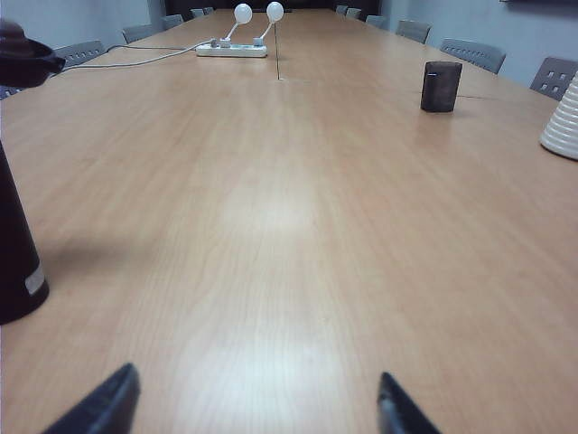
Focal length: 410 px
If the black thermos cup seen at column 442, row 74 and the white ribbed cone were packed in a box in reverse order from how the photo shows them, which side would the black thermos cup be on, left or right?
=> right
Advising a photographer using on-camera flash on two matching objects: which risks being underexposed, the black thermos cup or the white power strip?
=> the white power strip
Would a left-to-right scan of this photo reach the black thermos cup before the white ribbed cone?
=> yes
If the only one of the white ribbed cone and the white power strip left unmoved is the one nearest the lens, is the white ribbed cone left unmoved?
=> yes
